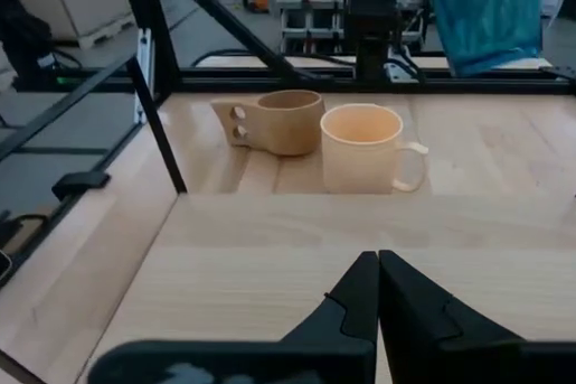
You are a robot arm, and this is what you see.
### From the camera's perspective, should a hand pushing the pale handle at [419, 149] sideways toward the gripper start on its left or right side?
right

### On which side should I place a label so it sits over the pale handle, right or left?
right

